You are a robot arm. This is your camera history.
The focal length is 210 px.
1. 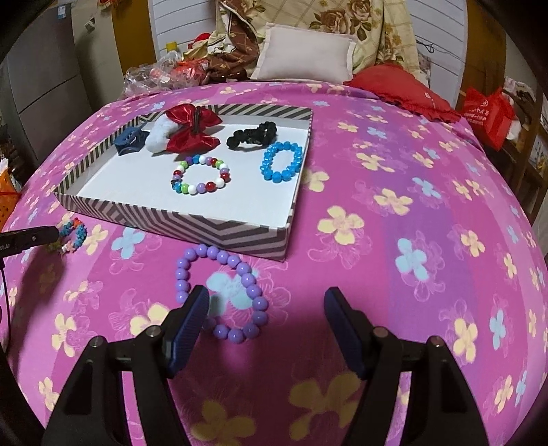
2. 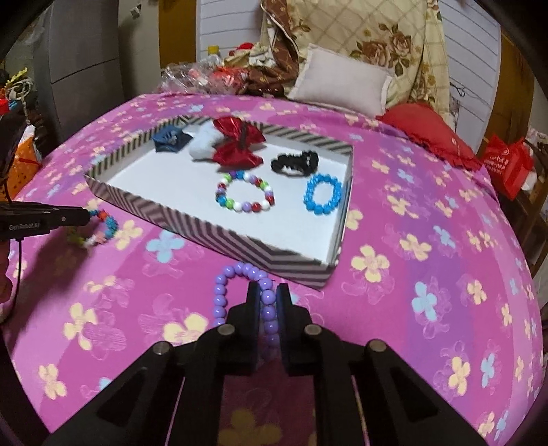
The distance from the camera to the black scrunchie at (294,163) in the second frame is 25.0 cm.
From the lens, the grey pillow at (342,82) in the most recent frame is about 65.2 cm away.
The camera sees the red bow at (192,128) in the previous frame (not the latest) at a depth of 24.0 cm.
